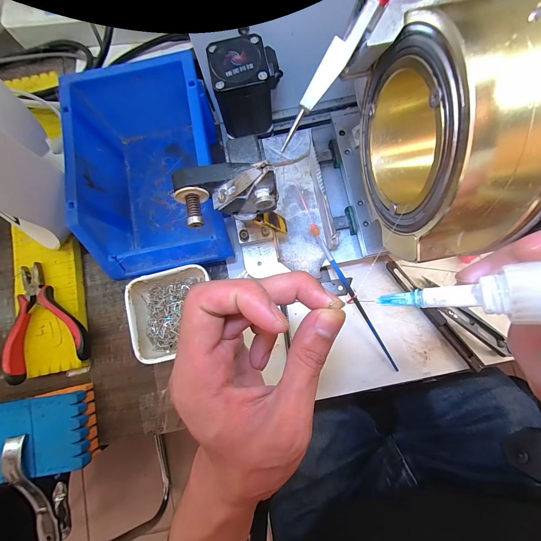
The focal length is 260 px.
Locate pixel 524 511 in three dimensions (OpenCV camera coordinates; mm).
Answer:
(273, 258, 273)

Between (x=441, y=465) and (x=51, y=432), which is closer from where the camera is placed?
(x=51, y=432)

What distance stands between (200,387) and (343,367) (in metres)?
0.186

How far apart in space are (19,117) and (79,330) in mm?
183

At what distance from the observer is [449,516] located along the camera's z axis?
0.937 feet

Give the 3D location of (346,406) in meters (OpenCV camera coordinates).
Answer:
(0.106, 0.192, 0.359)

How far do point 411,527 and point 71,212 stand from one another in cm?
46.6

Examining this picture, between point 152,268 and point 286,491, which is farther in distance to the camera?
point 286,491

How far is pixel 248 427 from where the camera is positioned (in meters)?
0.117

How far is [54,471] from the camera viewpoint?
237mm

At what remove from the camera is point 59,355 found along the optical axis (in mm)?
260

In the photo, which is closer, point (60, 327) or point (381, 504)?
point (60, 327)

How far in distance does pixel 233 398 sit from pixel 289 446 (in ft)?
0.104

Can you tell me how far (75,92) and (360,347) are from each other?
1.168 ft

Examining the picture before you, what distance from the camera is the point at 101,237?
22.7cm

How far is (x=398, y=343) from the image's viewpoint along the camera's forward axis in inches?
10.07

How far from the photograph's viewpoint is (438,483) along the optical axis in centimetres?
30.8

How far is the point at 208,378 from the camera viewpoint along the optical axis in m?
0.110

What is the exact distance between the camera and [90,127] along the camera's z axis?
23.8 cm

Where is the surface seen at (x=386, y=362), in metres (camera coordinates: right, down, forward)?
(0.114, 0.091, 0.252)

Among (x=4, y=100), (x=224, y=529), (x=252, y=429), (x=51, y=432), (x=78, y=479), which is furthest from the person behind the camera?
(x=78, y=479)

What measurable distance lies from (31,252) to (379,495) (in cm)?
49.2

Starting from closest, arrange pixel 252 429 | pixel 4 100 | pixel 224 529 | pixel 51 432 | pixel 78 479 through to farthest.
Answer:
1. pixel 252 429
2. pixel 224 529
3. pixel 4 100
4. pixel 51 432
5. pixel 78 479
